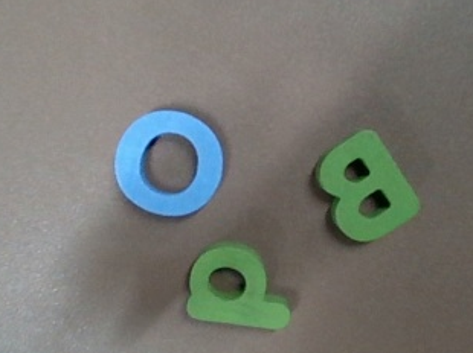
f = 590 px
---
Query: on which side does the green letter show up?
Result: right
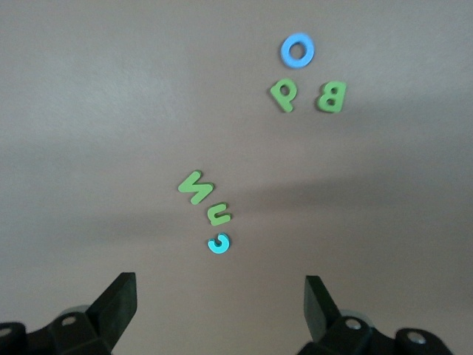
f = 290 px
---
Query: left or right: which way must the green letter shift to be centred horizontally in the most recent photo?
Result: left
